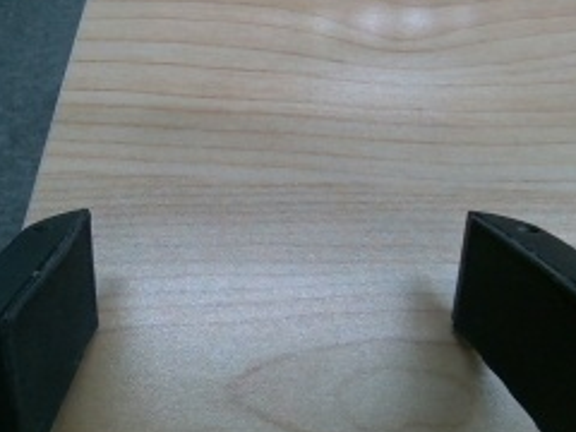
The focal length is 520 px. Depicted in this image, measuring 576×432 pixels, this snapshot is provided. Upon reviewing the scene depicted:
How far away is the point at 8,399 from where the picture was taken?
0.06 metres

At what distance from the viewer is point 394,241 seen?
119 mm

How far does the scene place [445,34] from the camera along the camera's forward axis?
0.15 metres

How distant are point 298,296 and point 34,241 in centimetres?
5.4

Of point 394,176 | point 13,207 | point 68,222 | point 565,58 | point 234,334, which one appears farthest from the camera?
point 13,207

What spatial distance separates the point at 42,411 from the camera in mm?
69

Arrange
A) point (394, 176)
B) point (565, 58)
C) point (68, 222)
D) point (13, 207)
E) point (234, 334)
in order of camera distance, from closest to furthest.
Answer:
point (68, 222) → point (234, 334) → point (394, 176) → point (565, 58) → point (13, 207)

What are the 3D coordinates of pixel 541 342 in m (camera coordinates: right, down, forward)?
(0.035, 0.018, 0.077)

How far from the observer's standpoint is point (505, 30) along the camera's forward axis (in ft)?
0.51

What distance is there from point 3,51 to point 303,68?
103.2 cm

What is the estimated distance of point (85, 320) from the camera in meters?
0.09

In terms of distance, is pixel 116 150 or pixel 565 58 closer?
pixel 116 150

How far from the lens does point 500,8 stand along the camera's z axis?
0.522 ft

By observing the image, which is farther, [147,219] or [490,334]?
[147,219]

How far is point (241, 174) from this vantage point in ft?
0.41

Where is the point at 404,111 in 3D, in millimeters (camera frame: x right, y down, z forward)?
(29, -27, 137)

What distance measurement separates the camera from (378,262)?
116 millimetres

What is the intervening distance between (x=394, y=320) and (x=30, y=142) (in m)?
0.90

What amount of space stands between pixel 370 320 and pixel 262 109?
0.195 feet

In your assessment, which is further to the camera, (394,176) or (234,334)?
(394,176)

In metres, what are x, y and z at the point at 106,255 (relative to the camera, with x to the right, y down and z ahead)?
(-0.040, 0.009, 0.111)

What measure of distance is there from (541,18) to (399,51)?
0.148 ft

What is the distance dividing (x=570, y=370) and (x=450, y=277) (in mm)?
45
